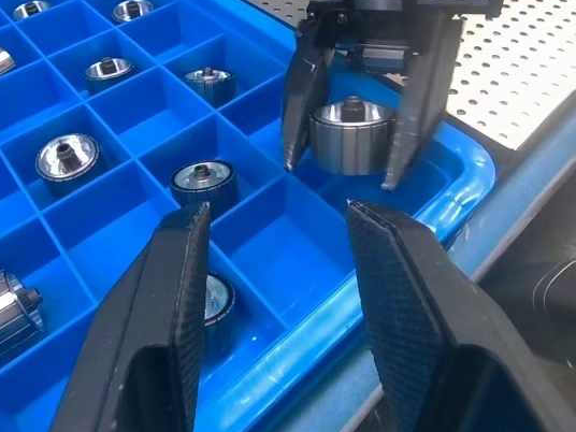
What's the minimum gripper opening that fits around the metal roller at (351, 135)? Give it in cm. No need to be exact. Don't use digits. three centimetres
